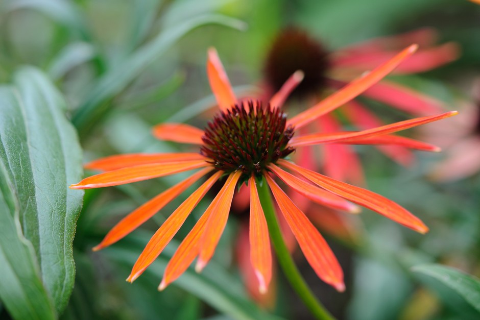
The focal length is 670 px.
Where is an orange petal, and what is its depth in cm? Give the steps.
Position in the image: (366, 132)
Endpoints: (289, 145), (456, 113)
Span in pixels = √((456 − 289)² + (145 − 113)²) = 170 px
True span ≈ 3.9 cm
Depth = focal length × true span / span in pixels = 670 × 3.9 / 170 = 15.4 cm
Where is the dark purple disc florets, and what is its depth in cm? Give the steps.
Position in the image: (247, 139)
Endpoints: (200, 149), (293, 128)
Span in pixels = √((293 − 200)² + (149 − 128)²) = 95 px
True span ≈ 2.4 cm
Depth = focal length × true span / span in pixels = 670 × 2.4 / 95 = 16.9 cm
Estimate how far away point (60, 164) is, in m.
0.152
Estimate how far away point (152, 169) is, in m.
0.162
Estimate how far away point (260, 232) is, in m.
0.143
